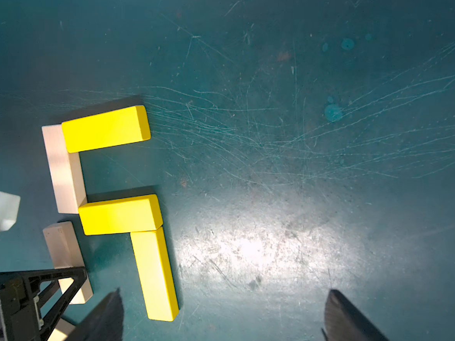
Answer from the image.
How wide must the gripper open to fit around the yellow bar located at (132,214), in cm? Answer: 3.1 cm
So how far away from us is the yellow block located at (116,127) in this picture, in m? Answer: 0.238 m
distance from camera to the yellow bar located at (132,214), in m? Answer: 0.249 m
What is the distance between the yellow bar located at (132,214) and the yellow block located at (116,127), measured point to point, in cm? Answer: 7.7 cm
